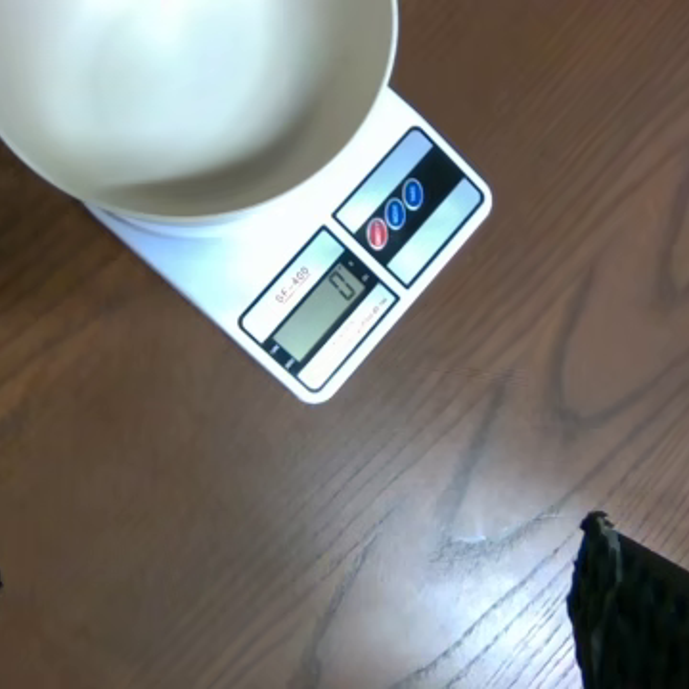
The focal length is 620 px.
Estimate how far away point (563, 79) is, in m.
0.356
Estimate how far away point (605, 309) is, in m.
0.348
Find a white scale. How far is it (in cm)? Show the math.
Location: (311, 270)
Endpoints: (203, 311), (396, 96)
Apparent size = sqrt((396 - 203)^2 + (311 - 96)^2) = 289 px
Real size ≈ 15.1 cm
Depth = focal length * real size / apparent size = 620 * 15.1 / 289 = 32.4 cm
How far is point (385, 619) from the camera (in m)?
0.326
